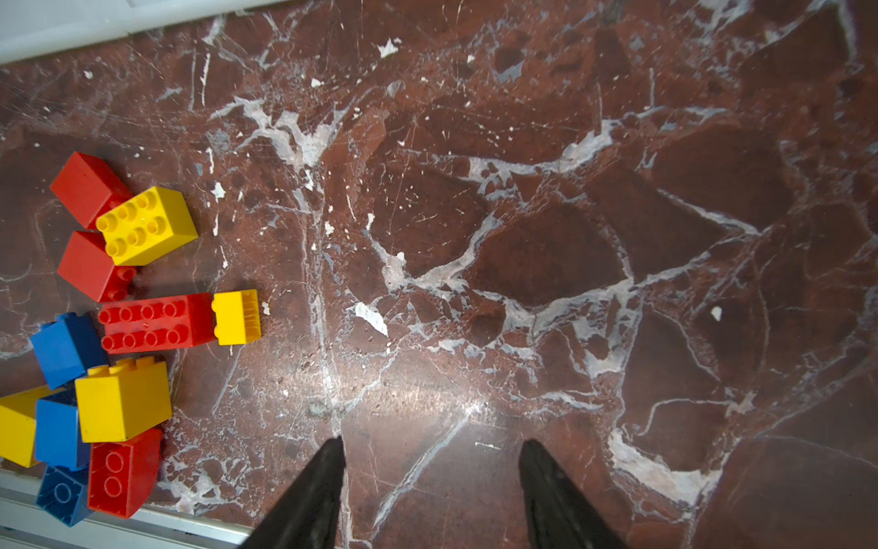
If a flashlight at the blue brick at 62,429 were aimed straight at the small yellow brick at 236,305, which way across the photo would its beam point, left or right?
Right
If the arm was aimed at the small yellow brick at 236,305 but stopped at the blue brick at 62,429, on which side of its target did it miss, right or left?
Left
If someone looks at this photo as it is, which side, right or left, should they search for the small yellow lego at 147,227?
Left
